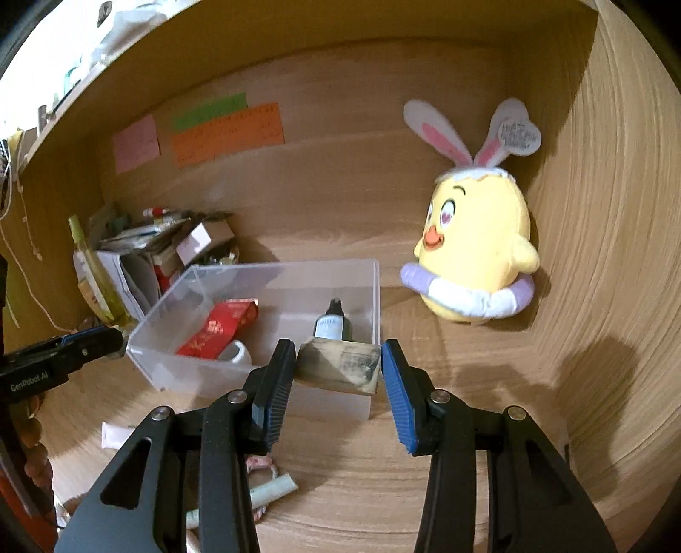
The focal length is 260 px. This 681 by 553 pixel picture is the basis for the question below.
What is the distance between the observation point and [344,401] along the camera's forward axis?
195mm

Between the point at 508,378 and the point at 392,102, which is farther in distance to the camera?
the point at 392,102

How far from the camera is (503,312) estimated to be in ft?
0.677

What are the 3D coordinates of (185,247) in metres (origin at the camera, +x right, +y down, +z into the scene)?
(-0.236, -0.054, 0.364)

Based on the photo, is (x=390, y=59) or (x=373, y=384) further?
(x=390, y=59)

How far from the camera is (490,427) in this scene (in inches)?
2.53

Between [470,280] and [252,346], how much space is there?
25.8 cm

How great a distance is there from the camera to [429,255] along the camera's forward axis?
0.273 metres

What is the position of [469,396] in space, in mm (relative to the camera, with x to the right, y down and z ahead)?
(129, 110, 213)

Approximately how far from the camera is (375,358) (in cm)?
11.9

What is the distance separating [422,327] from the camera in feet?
0.994

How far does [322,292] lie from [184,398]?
215mm

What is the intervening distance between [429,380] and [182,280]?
332 millimetres

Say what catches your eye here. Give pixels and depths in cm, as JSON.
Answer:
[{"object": "chick toy", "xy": [477, 251], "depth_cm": 22.3}, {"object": "wooden desk", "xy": [383, 489], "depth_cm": 15.5}, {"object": "small worn block", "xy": [338, 369], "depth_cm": 11.7}]

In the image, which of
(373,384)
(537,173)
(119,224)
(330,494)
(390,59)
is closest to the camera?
(373,384)

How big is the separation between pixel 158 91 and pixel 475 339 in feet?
1.837

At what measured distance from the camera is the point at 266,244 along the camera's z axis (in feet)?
1.408

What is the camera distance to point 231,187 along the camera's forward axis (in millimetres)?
382
